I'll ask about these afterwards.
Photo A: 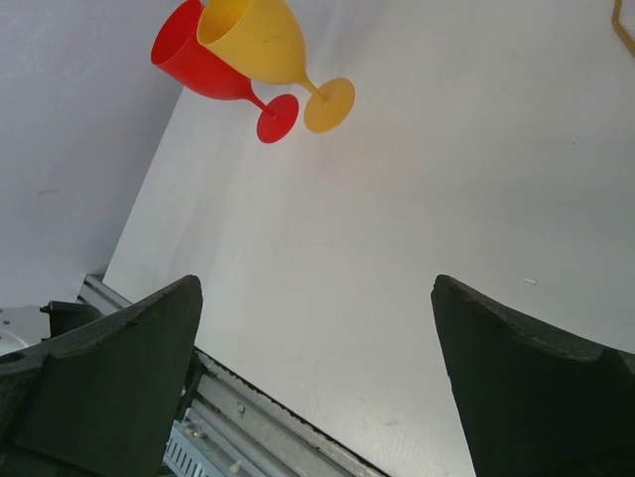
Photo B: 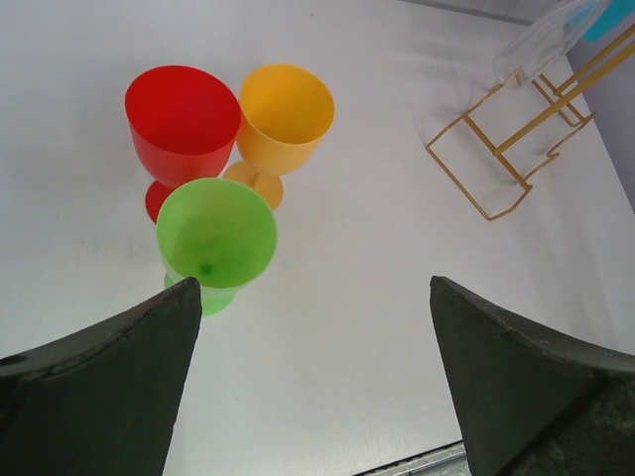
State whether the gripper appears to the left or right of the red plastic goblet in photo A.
Right.
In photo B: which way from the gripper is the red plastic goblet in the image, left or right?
Left.
